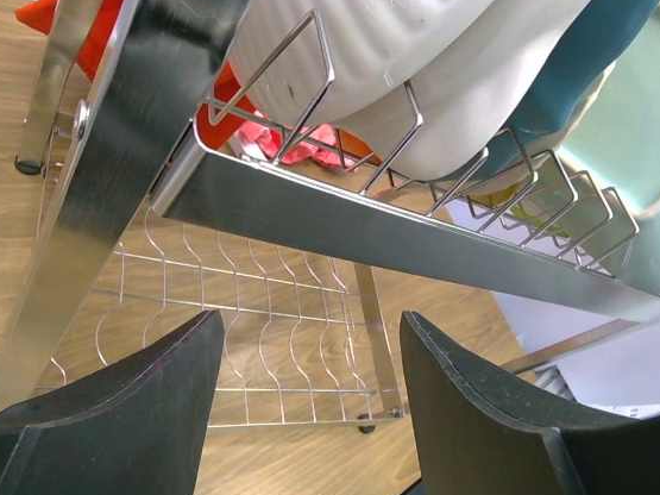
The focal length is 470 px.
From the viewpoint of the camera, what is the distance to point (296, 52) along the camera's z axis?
130 mm

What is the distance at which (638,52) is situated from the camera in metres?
0.223

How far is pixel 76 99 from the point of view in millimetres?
525

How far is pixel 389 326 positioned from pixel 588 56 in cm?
56.6

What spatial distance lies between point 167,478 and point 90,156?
75mm

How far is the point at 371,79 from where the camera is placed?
0.124 meters

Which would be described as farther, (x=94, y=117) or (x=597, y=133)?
(x=597, y=133)

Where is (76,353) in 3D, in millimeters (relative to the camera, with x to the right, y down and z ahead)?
(-225, 94, 407)

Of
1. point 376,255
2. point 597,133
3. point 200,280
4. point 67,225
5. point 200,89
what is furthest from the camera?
point 200,280

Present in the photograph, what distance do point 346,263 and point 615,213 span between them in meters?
0.479

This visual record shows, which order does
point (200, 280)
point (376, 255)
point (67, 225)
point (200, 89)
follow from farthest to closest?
point (200, 280) → point (376, 255) → point (67, 225) → point (200, 89)

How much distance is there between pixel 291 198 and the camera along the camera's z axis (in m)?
0.125

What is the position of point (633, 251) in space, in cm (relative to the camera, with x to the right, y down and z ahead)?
(14.3, 0.2, 21.8)

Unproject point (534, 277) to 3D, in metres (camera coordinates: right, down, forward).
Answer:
(0.090, 0.013, 0.203)

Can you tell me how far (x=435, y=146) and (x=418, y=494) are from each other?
1.786 ft

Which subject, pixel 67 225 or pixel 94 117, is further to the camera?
pixel 67 225

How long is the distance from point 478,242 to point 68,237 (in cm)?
13.2

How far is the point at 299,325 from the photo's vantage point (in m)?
0.573

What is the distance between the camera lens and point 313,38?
12.3cm

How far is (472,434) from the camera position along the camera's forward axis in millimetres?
73

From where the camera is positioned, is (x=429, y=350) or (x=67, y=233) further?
(x=67, y=233)

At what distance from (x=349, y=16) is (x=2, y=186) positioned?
1.469 feet

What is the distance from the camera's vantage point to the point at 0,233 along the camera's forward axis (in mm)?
415
